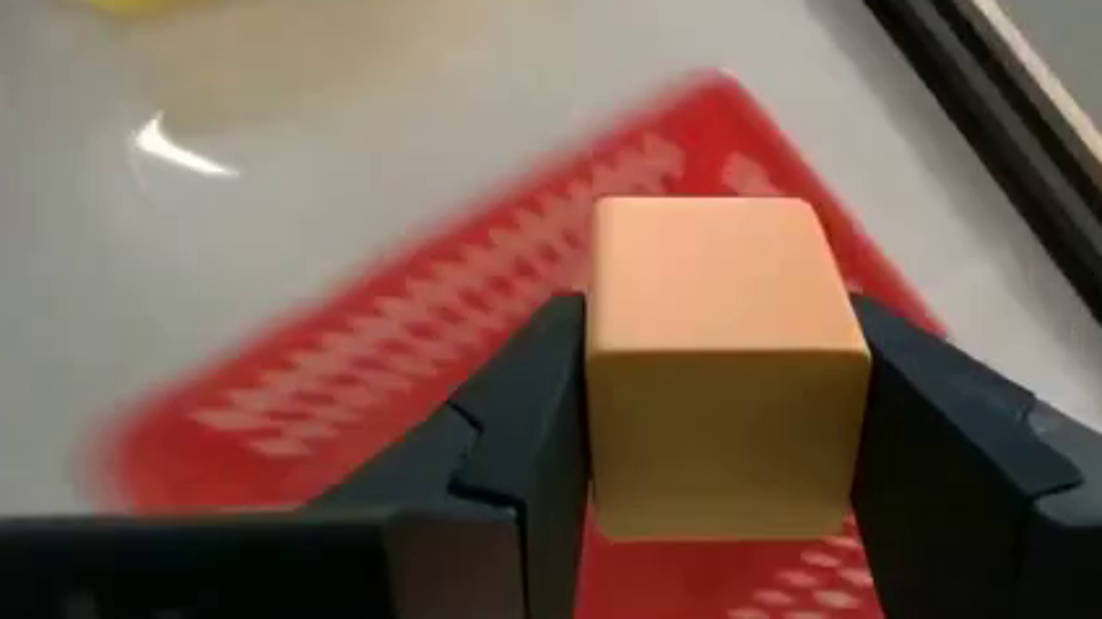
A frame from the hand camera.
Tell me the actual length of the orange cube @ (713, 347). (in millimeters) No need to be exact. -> Approx. 39 millimetres.
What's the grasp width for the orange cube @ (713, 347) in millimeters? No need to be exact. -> Approx. 28 millimetres.
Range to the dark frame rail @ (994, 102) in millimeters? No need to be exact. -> Approx. 240 millimetres.
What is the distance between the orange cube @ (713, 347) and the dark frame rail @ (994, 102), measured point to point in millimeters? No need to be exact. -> Approx. 188 millimetres.
